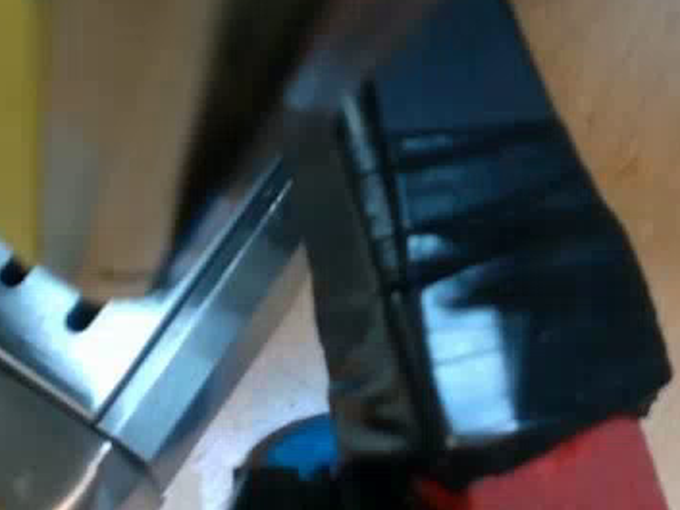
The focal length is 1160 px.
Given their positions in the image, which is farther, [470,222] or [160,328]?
[160,328]

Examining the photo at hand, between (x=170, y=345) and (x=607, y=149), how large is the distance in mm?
161

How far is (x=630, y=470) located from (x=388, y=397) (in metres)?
0.022

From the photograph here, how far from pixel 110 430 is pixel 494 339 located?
13.7 centimetres

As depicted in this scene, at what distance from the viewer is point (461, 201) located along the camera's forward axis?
4.21 inches

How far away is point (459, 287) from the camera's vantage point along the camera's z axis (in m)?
0.105

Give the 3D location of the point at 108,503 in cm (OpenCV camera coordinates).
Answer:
(-4.6, 4.9, 22.7)

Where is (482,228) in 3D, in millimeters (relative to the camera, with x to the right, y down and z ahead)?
(13, -2, 107)

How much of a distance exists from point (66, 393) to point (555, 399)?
0.461ft

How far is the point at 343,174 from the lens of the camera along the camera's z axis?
0.350 feet

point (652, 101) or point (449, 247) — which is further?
point (652, 101)

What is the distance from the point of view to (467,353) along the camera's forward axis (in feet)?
0.338

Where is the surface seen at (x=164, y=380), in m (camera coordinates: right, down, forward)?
(-0.035, 0.025, 0.233)

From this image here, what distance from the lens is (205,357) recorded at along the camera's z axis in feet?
0.780

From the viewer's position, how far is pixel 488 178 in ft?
0.355

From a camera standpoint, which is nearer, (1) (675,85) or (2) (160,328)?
(2) (160,328)

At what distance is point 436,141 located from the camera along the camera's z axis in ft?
0.353

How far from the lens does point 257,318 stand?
250mm

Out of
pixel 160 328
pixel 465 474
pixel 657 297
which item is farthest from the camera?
pixel 657 297

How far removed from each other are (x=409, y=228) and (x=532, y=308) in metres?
0.013

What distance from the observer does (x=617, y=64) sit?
0.347 m

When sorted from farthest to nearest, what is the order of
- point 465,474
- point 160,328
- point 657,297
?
point 657,297
point 160,328
point 465,474
